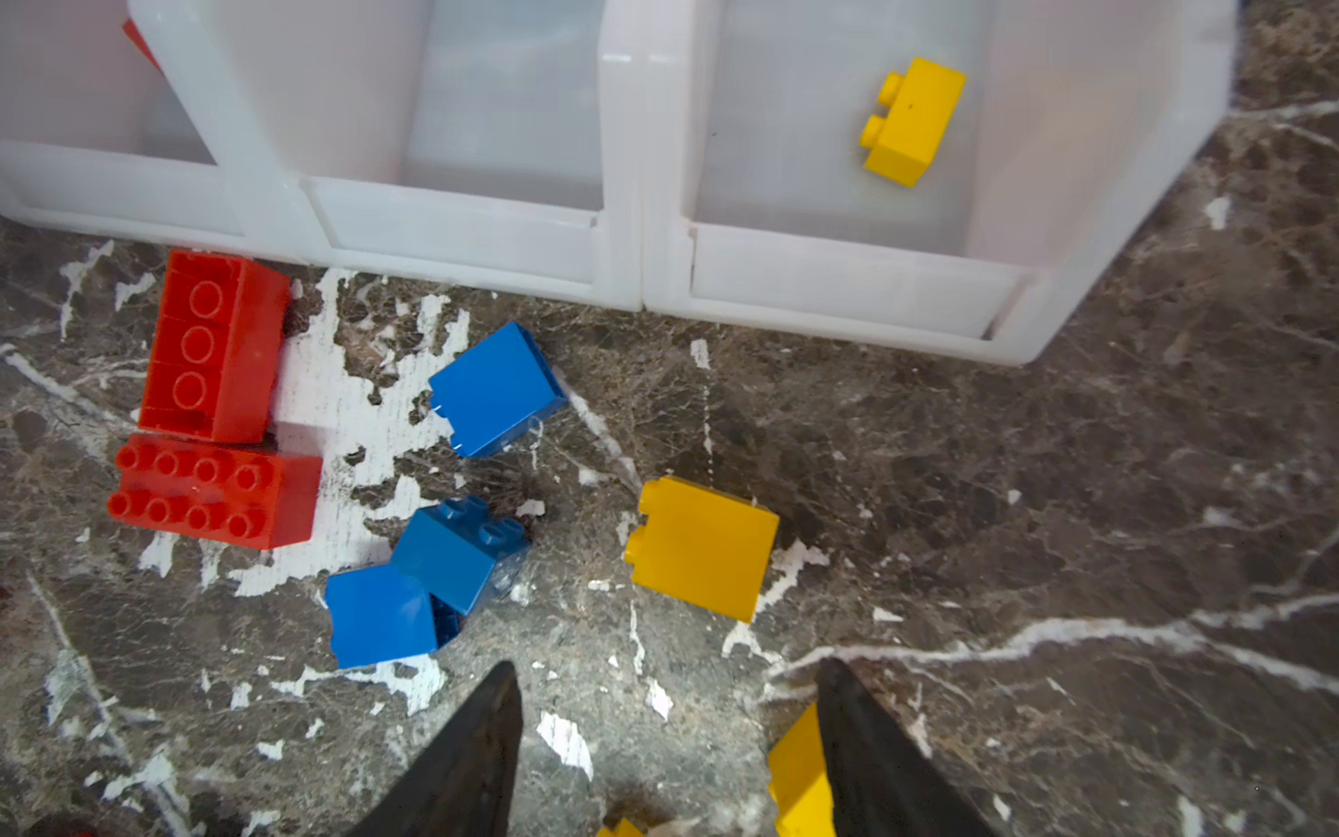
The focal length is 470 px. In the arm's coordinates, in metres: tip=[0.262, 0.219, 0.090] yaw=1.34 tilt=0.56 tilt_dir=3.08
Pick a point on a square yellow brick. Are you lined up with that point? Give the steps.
Square yellow brick: at (699, 546)
Going straight down, the gripper lands at: (678, 609)
Offset right in the image ≈ 0.007 m
Offset up in the image ≈ 0.018 m
Image right, in the arm's axes = (cos(yaw), sin(yaw)) = (cos(1.34), sin(1.34)) = (0.229, 0.973)
Image up, in the arm's axes = (-sin(yaw), cos(yaw)) = (-0.973, 0.229)
Move = offset right · image right + offset up · image up = 0.007 · (0.229, 0.973) + 0.018 · (-0.973, 0.229) = (-0.016, 0.011) m
Goal = tip + move = (0.262, 0.219) + (-0.016, 0.011) = (0.246, 0.230) m
Length of the move = √((-0.016)² + 0.011²) = 0.019 m
Lined up (within 0.02 m)? 0.019 < 0.02, so yes
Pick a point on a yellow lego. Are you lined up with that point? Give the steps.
Yellow lego: at (797, 783)
Going straight down, the gripper lands at: (678, 609)
Offset right in the image ≈ 0.036 m
Offset up in the image ≈ -0.050 m
Image right, in the arm's axes = (cos(yaw), sin(yaw)) = (cos(1.34), sin(1.34)) = (0.229, 0.973)
Image up, in the arm's axes = (-sin(yaw), cos(yaw)) = (-0.973, 0.229)
Move = offset right · image right + offset up · image up = 0.036 · (0.229, 0.973) + (-0.050) · (-0.973, 0.229) = (0.057, 0.024) m
Goal = tip + move = (0.262, 0.219) + (0.057, 0.024) = (0.319, 0.243) m
Length of the move = √(0.057² + 0.024²) = 0.062 m
Lined up (within 0.02 m)? 0.062 ≥ 0.02, so no
